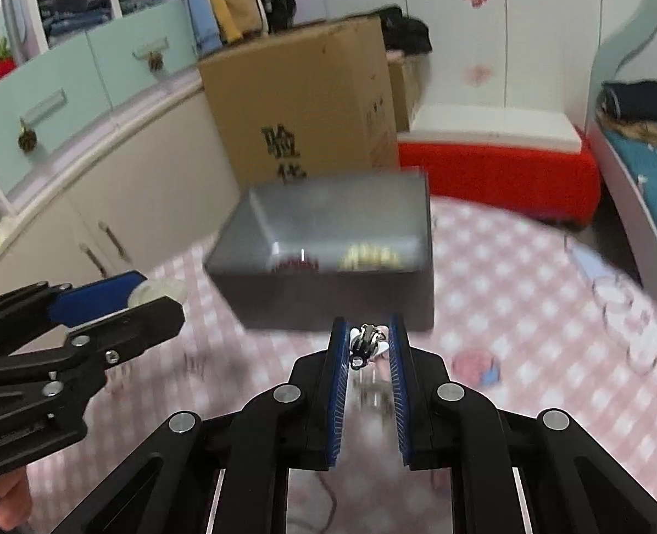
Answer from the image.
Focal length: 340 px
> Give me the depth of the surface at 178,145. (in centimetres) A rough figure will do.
approximately 84 centimetres
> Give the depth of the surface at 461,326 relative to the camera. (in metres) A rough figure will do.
approximately 0.22 metres
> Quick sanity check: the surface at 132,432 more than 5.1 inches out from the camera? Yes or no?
yes
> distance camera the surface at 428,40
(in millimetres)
approximately 1033 millimetres
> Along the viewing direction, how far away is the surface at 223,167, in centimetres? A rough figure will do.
approximately 102 centimetres
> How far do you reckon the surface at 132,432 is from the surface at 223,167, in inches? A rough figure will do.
approximately 37 inches
